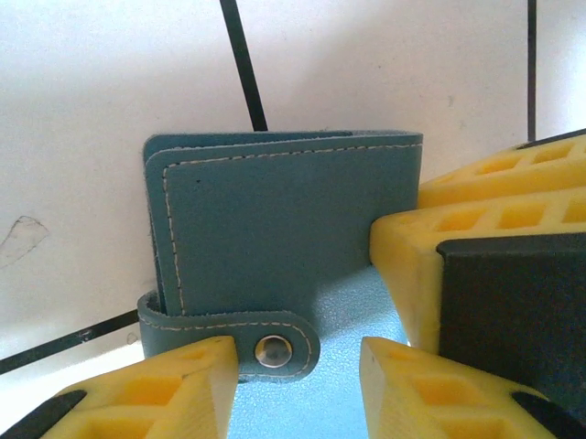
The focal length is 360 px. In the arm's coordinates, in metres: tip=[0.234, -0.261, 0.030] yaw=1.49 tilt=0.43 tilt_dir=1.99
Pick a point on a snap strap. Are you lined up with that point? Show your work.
Snap strap: at (265, 347)
Going straight down, the gripper lands at: (295, 352)
Gap right in the image ~ -0.008 m
Gap up in the image ~ 0.001 m
Image right, in the arm's axes = (cos(yaw), sin(yaw)) = (cos(1.49), sin(1.49)) = (0.081, 0.997)
Image up, in the arm's axes = (-sin(yaw), cos(yaw)) = (-0.997, 0.081)
Move = gap right * image right + gap up * image up = -0.008 * (0.081, 0.997) + 0.001 * (-0.997, 0.081) = (-0.002, -0.008) m
Goal = tip + move = (0.234, -0.261) + (-0.002, -0.008) = (0.232, -0.269) m
Length of the move = sqrt((-0.002)**2 + (-0.008)**2) = 0.008 m
Lined up (within 0.02 m)? 0.008 < 0.02, so yes
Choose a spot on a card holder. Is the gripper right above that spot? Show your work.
Card holder: at (276, 230)
Going straight down, the gripper lands at: (295, 352)
Gap right in the image ~ -0.003 m
Gap up in the image ~ 0.032 m
Image right, in the arm's axes = (cos(yaw), sin(yaw)) = (cos(1.49), sin(1.49)) = (0.081, 0.997)
Image up, in the arm's axes = (-sin(yaw), cos(yaw)) = (-0.997, 0.081)
Move = gap right * image right + gap up * image up = -0.003 * (0.081, 0.997) + 0.032 * (-0.997, 0.081) = (-0.032, 0.000) m
Goal = tip + move = (0.234, -0.261) + (-0.032, 0.000) = (0.202, -0.261) m
Length of the move = sqrt((-0.032)**2 + 0.000**2) = 0.032 m
Lined up (within 0.02 m)? 0.032 >= 0.02, so no
